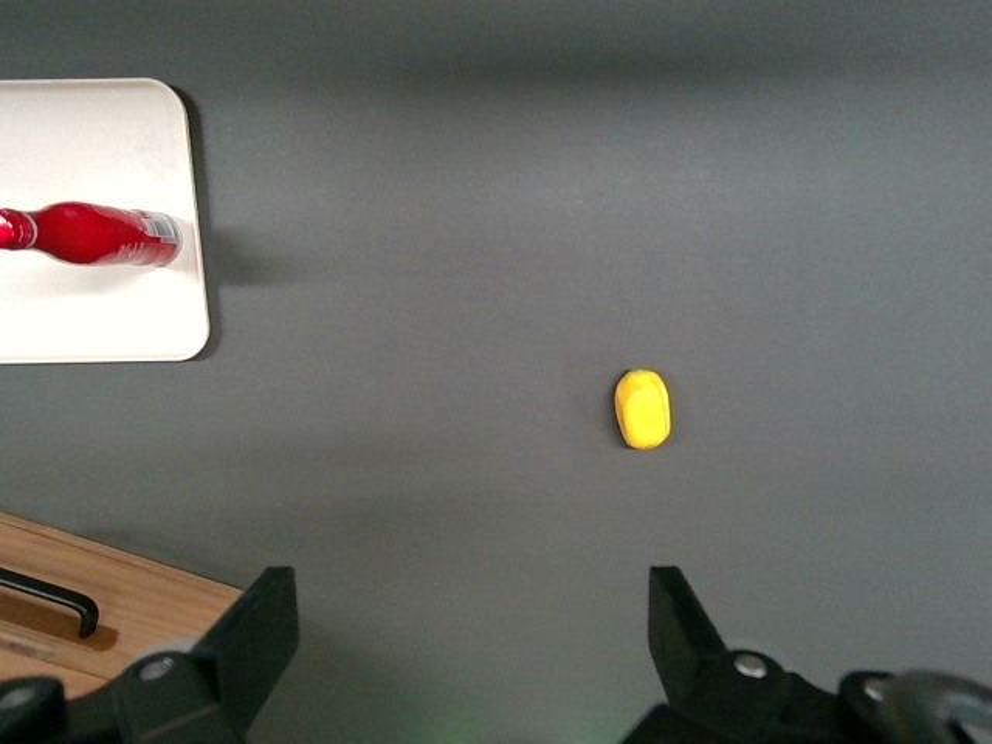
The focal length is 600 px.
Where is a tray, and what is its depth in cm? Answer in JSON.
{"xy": [81, 140], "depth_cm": 56.1}
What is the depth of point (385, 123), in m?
0.559
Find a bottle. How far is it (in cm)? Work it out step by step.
Location: (73, 231)
Opposite edges: (89, 264), (91, 205)
Apparent size = sqrt((91 - 89)^2 + (264 - 205)^2) = 59 px
Real size: about 4.6 cm
Depth = focal length * real size / apparent size = 600 * 4.6 / 59 = 46.8 cm
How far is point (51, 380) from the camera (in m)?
0.605
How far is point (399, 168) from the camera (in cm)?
56.6
